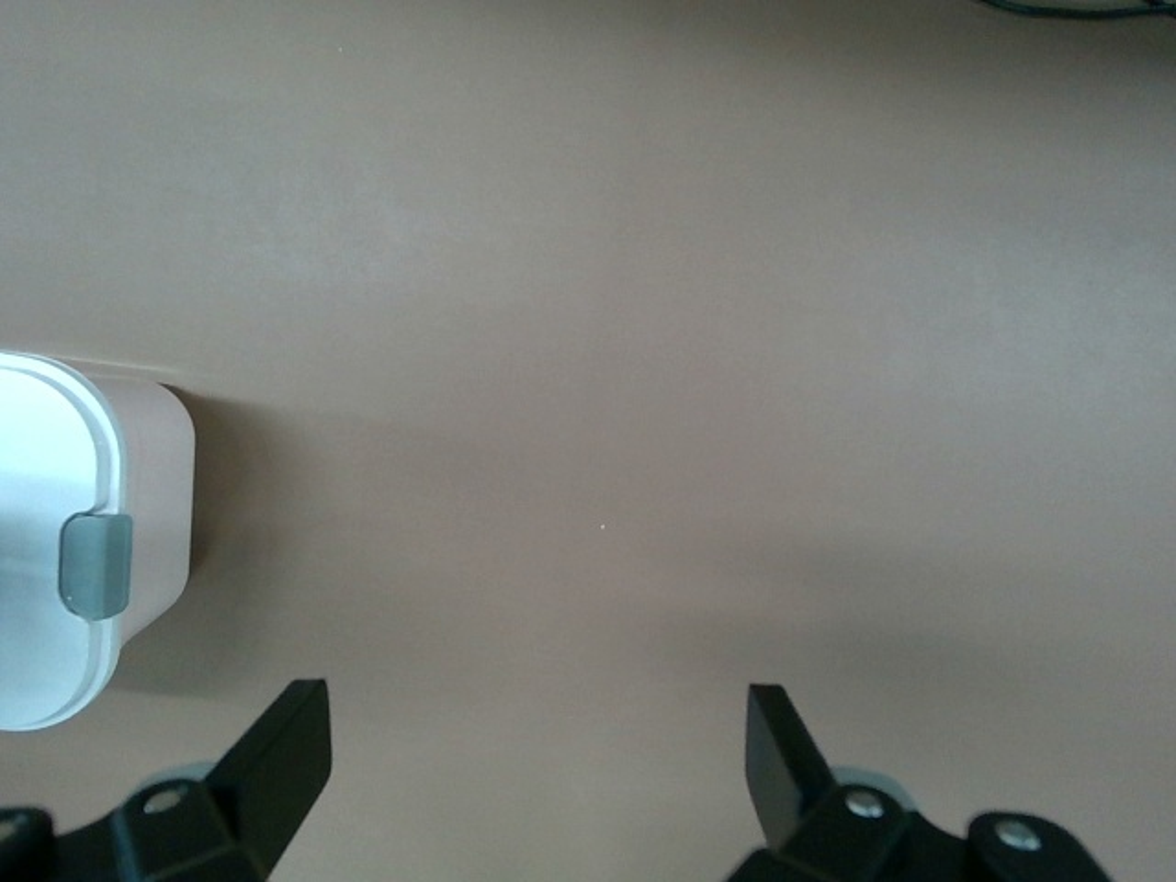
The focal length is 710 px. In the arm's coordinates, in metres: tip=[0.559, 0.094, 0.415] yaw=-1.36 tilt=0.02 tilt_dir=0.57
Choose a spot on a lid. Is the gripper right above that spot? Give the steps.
Lid: pixel (63, 519)
Going straight down, the gripper lands at: (577, 466)
Error right in the picture ≈ -0.307 m
Error up in the picture ≈ -0.007 m
Picture right, in the arm's axes = (cos(yaw), sin(yaw)) = (cos(-1.36), sin(-1.36)) = (0.209, -0.978)
Picture up, in the arm's axes = (-sin(yaw), cos(yaw)) = (0.978, 0.209)
Move = error right × picture right + error up × picture up = -0.307 × (0.209, -0.978) + (-0.007) × (0.978, 0.209) = (-0.071, 0.299) m
Goal = tip + move = (0.559, 0.094) + (-0.071, 0.299) = (0.488, 0.393) m
Distance to move = √((-0.071)² + 0.299²) = 0.307 m
Lined up (within 0.02 m)? 0.307 ≥ 0.02, so no
